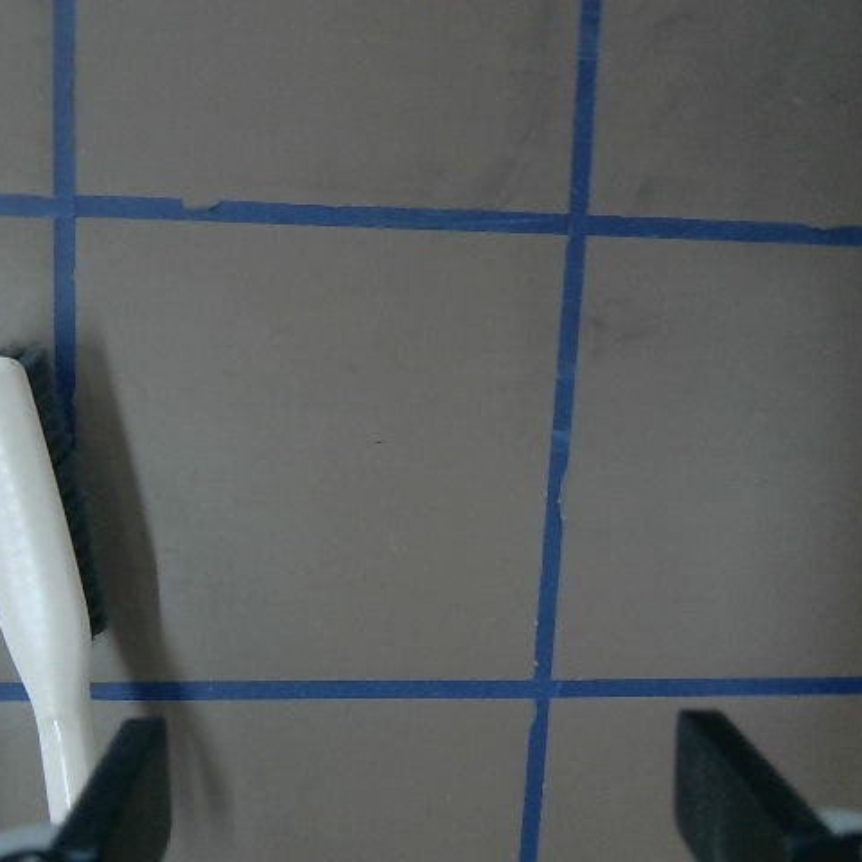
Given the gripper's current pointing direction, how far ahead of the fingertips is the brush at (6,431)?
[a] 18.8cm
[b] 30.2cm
a
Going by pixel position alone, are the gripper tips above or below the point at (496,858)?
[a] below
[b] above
b
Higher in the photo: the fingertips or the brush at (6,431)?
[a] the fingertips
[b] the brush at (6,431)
b
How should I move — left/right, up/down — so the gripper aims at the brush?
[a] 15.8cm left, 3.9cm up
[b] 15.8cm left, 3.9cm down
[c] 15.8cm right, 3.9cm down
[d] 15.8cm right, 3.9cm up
a
